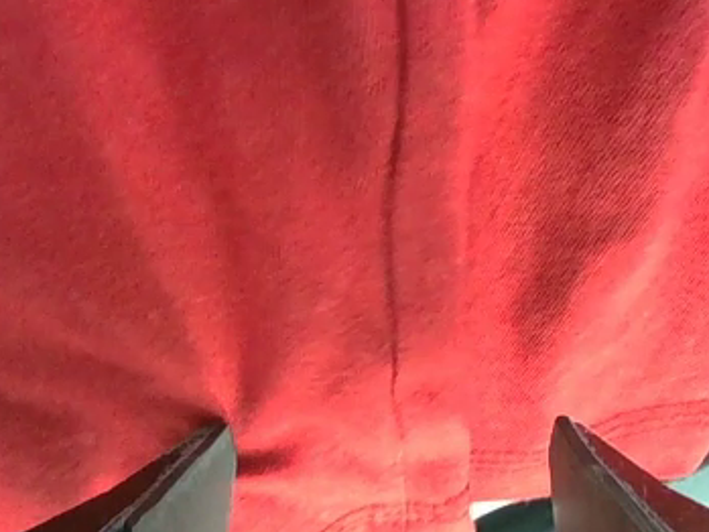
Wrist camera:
closest between point column 61, row 327 and point column 675, row 218: Point column 61, row 327
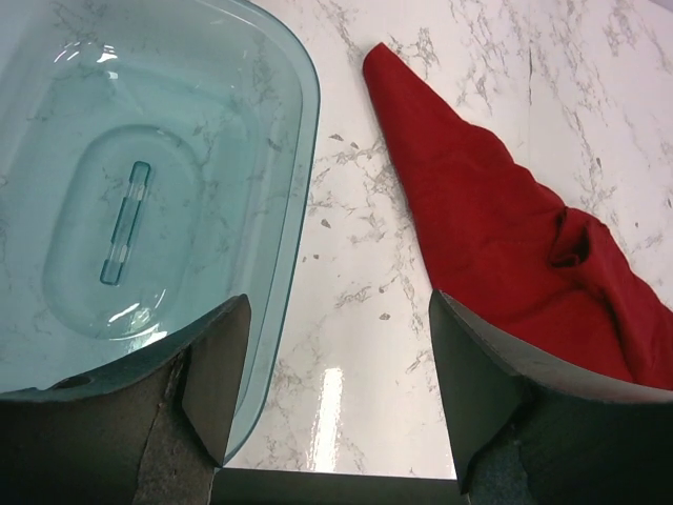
closest between point column 72, row 270 and point column 351, row 231: Point column 72, row 270
